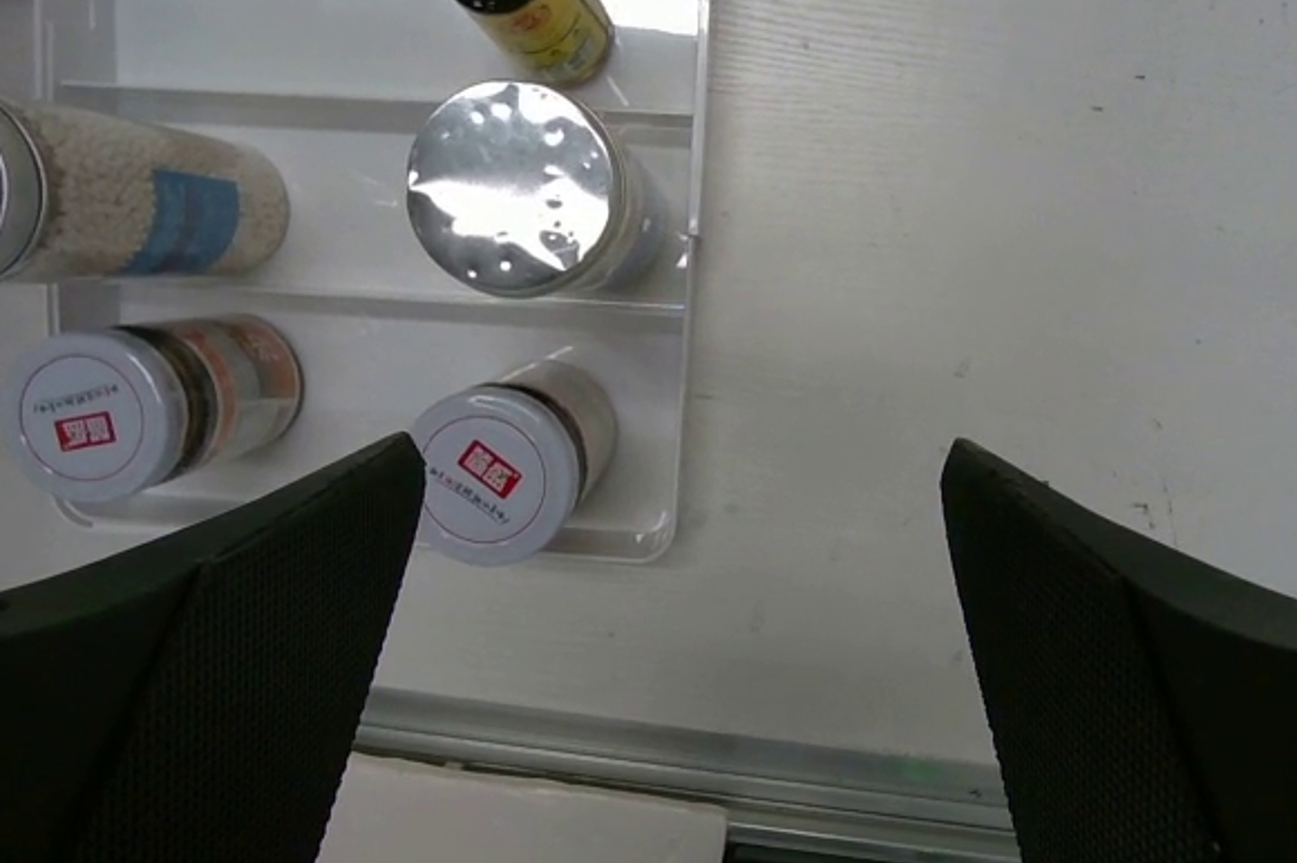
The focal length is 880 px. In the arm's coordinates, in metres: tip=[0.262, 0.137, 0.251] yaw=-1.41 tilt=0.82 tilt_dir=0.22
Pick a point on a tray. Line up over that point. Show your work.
Tray: at (251, 5)
Going straight down, the gripper lands at: (737, 360)
Offset right in the picture ≈ -0.212 m
Offset up in the picture ≈ 0.154 m
Picture right, in the arm's axes = (cos(yaw), sin(yaw)) = (cos(-1.41), sin(-1.41)) = (0.160, -0.987)
Picture up, in the arm's axes = (-sin(yaw), cos(yaw)) = (0.987, 0.160)
Move = offset right * picture right + offset up * picture up = -0.212 * (0.160, -0.987) + 0.154 * (0.987, 0.160) = (0.118, 0.234) m
Target = tip + move = (0.262, 0.137) + (0.118, 0.234) = (0.380, 0.371) m
Length of the move = sqrt(0.118^2 + 0.234^2) = 0.262 m
Lined up to begin with (within 0.02 m)? 0.262 >= 0.02, so no
